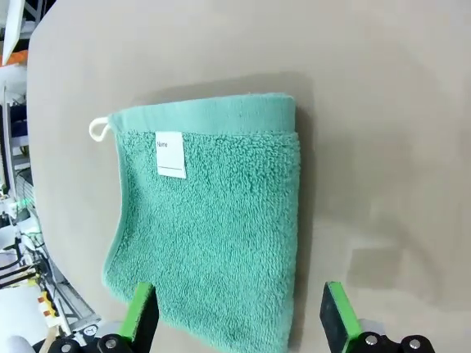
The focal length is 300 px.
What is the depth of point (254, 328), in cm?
18.5
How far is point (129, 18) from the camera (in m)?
0.23
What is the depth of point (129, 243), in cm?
24.4
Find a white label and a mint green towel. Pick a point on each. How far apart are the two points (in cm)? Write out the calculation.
White label: pixel (169, 161), depth ~ 19.7 cm
Mint green towel: pixel (210, 237), depth ~ 19.0 cm
Offset across the image ~ 5.8 cm
Depth offset = 19.7 - 19.0 = 0.7 cm
Straight-line distance = sqrt(offset across the image**2 + depth offset**2) = sqrt(5.8**2 + 0.7**2) = 5.8 cm
